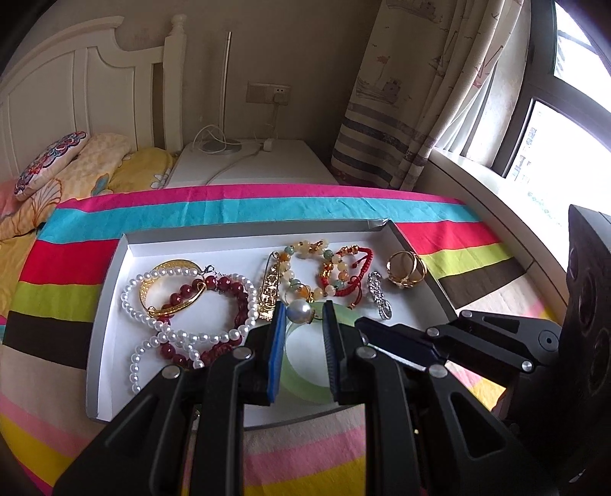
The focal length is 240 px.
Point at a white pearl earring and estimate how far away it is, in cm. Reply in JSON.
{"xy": [299, 312], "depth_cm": 12.2}
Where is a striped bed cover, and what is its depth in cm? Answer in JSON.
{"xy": [267, 206], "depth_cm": 29.6}
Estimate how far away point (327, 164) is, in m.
0.940
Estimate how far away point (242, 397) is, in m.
0.066
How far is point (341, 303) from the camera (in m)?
0.203
